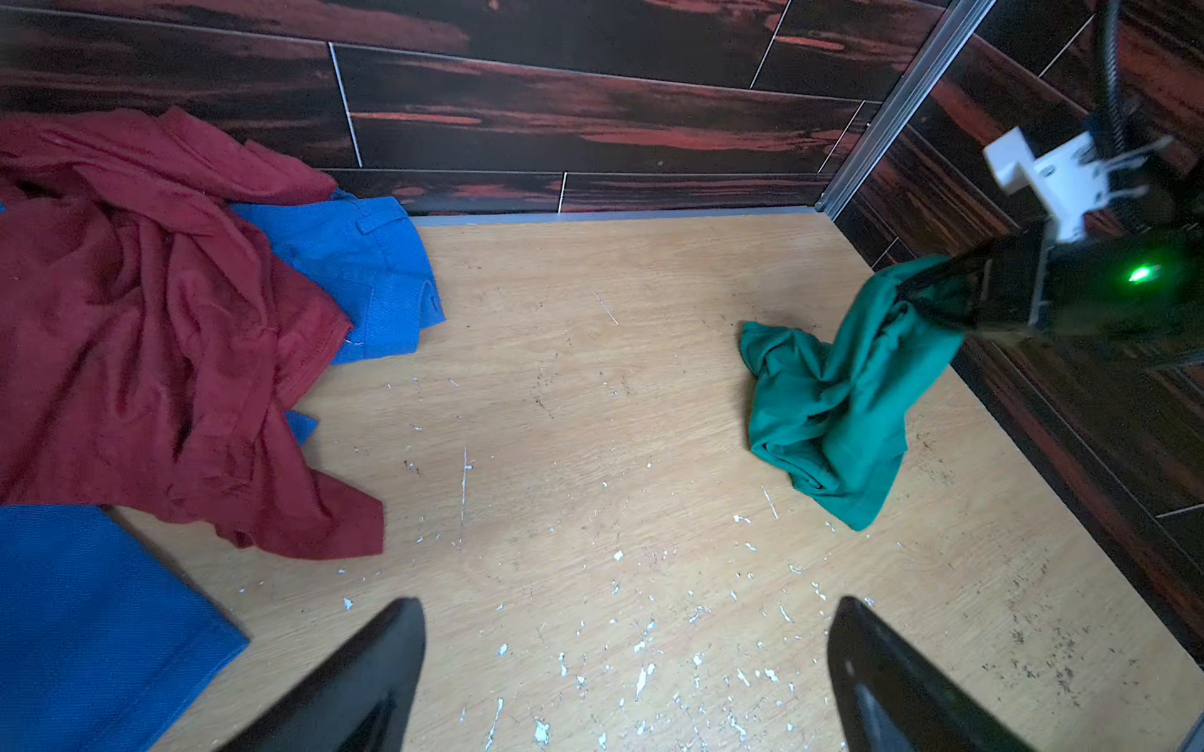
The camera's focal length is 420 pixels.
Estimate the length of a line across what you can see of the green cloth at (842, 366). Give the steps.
Actual size ~ 19.1 cm
Endpoints: (751, 322), (915, 401)
Size in the image = sqrt((915 - 751)**2 + (401 - 322)**2) = 182 px
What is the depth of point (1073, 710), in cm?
37.4
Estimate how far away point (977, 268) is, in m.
0.29
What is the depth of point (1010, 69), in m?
0.51
